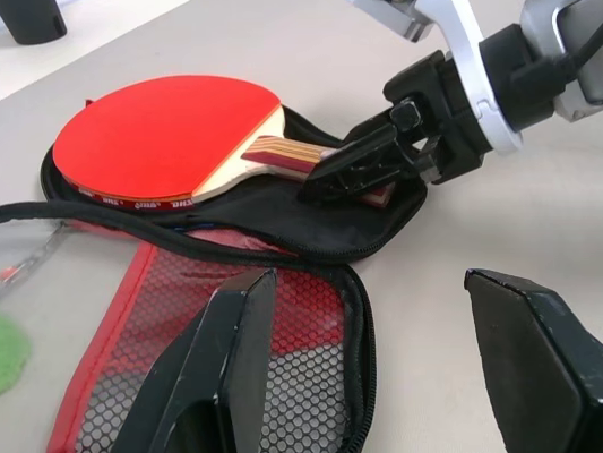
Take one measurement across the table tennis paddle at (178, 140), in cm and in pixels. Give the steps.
Real size ≈ 15.1 cm
Edges: (58, 170), (284, 115)
Apparent size = √((284 - 58)² + (170 - 115)²) = 233 px
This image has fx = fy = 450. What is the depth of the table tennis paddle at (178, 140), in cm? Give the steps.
Distance from the camera = focal length × real size / apparent size = 450 × 15.1 / 233 = 29.2 cm
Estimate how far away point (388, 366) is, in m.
0.193
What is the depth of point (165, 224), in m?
0.247
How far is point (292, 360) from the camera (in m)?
0.197
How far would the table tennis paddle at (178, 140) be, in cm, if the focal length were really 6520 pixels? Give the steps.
Distance from the camera = focal length × real size / apparent size = 6520 × 15.1 / 233 = 422.5 cm
